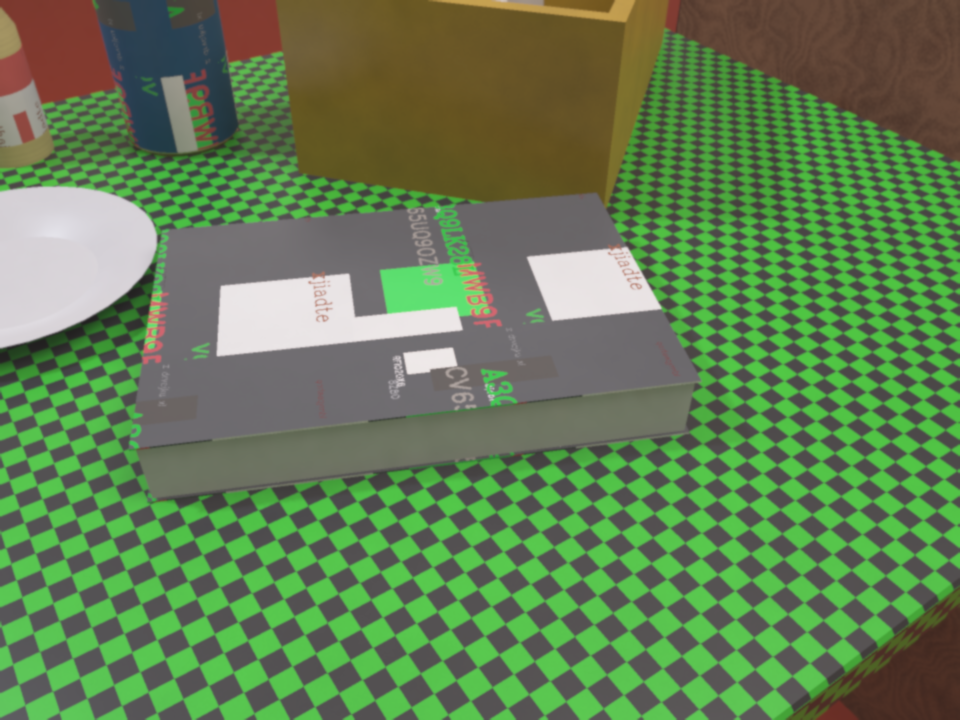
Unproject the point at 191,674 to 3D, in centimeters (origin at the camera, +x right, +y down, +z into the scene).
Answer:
(-10.1, 11.0, 31.2)

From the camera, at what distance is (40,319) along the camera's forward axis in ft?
1.497

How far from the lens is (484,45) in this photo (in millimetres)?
494

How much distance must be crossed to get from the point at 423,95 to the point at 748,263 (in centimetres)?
21.2

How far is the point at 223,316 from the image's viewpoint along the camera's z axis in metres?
0.414

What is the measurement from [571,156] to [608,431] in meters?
0.196

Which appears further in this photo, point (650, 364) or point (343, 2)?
point (343, 2)

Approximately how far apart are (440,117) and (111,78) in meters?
2.466

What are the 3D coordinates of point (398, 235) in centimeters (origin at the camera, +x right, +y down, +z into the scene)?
(-4.3, -6.5, 46.8)

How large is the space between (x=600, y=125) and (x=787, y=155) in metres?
0.177

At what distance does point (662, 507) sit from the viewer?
1.222ft

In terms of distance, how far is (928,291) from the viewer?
0.491 m

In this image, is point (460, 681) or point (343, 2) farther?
point (343, 2)

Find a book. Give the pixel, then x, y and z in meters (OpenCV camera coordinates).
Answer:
(398, 345), at (-0.036, -0.006, 0.400)

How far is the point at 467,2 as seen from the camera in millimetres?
485

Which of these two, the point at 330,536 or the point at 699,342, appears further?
the point at 699,342

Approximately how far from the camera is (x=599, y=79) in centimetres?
48.8

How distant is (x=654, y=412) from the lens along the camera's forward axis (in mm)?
394
